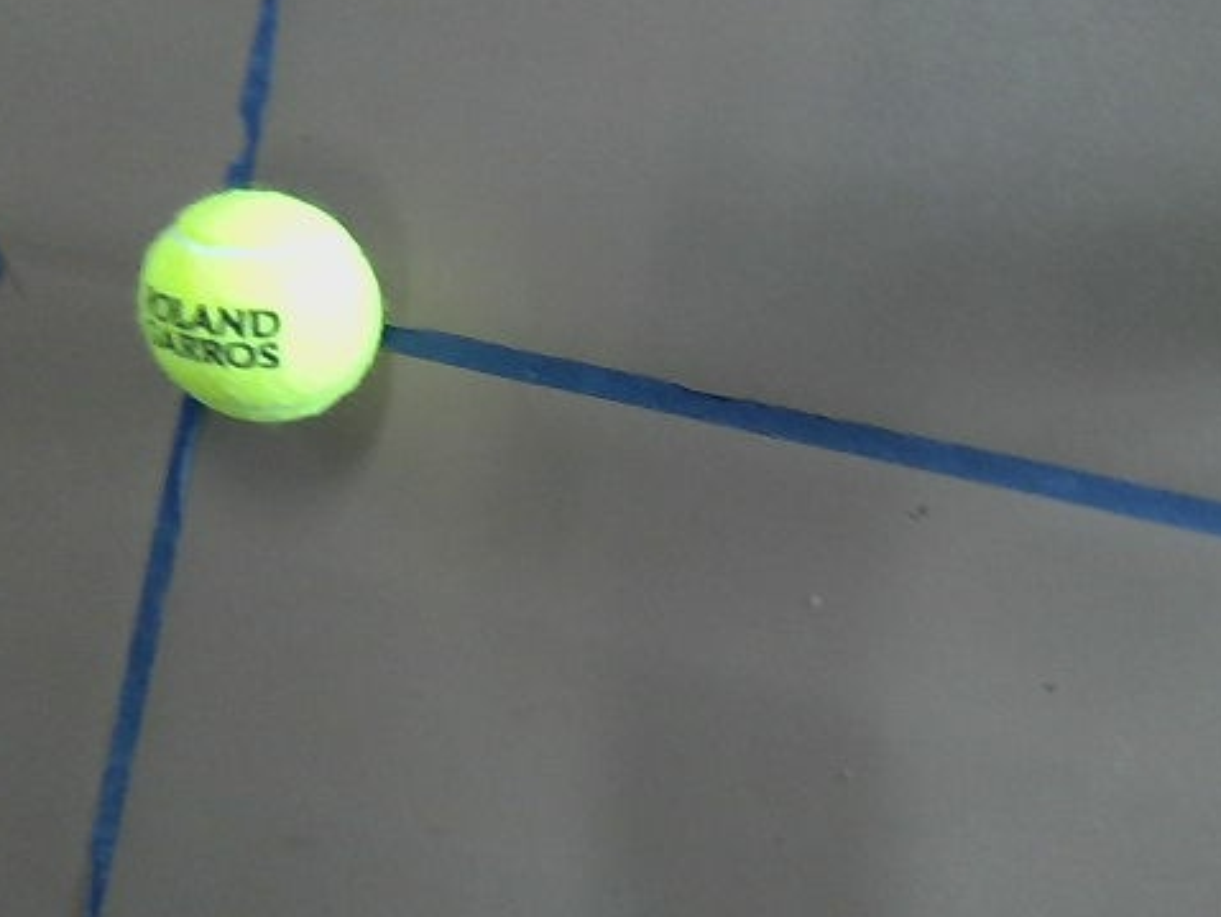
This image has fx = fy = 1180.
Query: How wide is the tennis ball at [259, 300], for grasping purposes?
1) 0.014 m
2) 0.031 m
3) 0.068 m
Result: 3) 0.068 m
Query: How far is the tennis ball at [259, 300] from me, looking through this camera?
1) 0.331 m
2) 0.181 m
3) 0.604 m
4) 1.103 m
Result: 1) 0.331 m
